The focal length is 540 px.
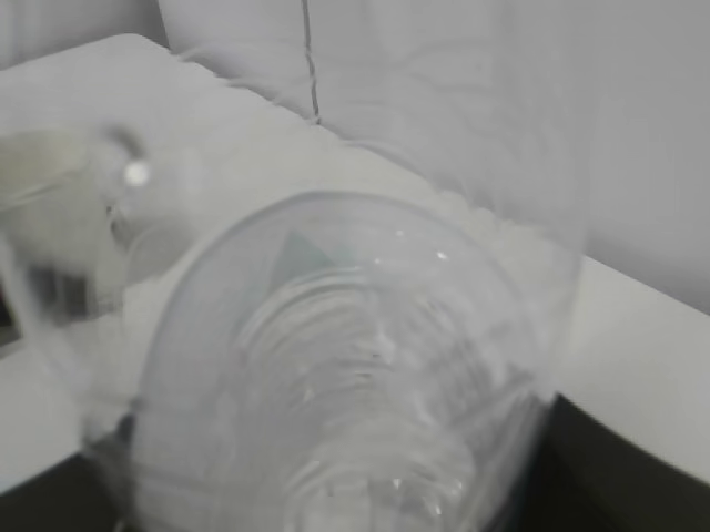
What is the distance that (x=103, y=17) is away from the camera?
78.3 centimetres

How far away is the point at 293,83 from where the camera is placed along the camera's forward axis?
1.663 ft

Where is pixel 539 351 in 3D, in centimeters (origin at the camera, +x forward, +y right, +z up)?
(27.9, 9.3, -5.4)

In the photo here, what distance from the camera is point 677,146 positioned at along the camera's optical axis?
10.81 inches

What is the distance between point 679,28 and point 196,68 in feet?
1.76

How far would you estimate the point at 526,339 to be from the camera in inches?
11.25

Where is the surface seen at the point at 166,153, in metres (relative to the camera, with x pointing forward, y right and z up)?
(0.484, -0.169, 0.082)

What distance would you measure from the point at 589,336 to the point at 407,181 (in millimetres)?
185

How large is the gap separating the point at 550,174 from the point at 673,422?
158 mm

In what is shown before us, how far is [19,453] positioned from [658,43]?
356 millimetres

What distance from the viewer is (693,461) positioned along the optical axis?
0.23 metres

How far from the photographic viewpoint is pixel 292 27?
1.529ft

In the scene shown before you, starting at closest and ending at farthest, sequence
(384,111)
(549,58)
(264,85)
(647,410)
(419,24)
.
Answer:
1. (647,410)
2. (549,58)
3. (419,24)
4. (384,111)
5. (264,85)

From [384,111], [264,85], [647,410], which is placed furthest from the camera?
[264,85]

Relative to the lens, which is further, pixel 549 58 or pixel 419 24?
pixel 419 24

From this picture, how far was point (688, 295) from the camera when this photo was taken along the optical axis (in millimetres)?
309

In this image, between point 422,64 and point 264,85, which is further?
point 264,85

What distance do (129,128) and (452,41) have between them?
0.34 meters

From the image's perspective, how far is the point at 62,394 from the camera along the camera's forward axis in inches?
11.12

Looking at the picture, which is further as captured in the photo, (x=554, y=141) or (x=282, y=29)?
(x=282, y=29)

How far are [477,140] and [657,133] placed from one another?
118mm

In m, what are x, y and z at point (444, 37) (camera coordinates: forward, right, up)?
(0.350, 0.055, 0.134)

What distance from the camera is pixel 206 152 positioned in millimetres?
481
